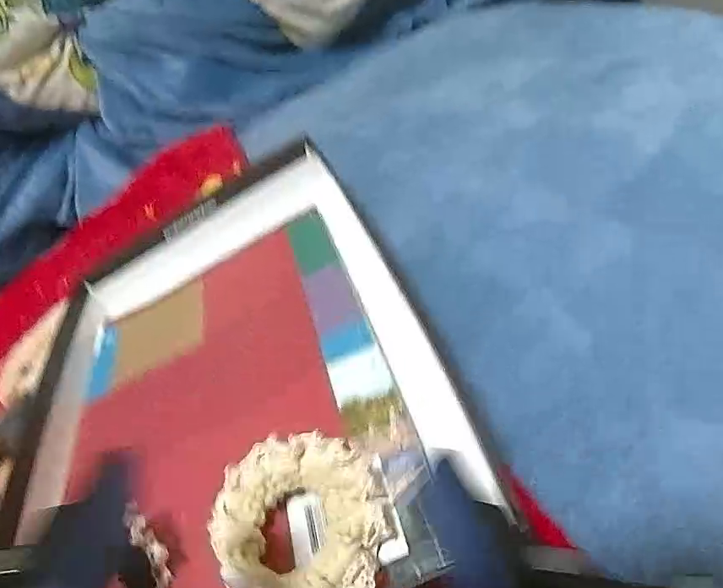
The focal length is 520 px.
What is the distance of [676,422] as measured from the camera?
0.486 feet

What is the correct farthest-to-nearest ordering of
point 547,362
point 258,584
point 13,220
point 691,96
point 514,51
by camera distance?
point 13,220 > point 514,51 > point 691,96 > point 547,362 > point 258,584

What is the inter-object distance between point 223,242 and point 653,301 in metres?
0.27

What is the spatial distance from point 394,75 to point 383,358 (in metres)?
0.43

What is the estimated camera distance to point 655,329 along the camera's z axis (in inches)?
7.05

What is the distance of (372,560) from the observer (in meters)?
0.14

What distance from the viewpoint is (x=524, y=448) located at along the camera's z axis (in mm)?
169

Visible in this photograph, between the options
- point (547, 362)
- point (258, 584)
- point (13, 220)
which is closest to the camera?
point (258, 584)

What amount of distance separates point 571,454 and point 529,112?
0.27m

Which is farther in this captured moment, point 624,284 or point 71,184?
point 71,184

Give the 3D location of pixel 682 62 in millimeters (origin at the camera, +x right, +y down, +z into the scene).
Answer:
(249, -173, 310)

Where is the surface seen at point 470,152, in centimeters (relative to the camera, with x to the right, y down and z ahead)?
(7.6, -9.6, 34.2)

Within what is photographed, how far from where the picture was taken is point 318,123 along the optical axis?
0.53 metres

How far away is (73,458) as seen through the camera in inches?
9.76

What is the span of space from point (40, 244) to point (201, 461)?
2.252ft

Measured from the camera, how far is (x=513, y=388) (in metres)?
0.19

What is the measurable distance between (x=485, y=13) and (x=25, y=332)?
67.4 cm

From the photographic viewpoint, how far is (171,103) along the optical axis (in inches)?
26.80

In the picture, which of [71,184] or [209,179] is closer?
[209,179]

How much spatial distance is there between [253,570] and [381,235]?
213 mm

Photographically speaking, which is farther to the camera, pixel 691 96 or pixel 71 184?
pixel 71 184

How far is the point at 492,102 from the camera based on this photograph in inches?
15.15

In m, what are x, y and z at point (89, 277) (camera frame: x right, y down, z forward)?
(-0.208, -0.015, 0.364)
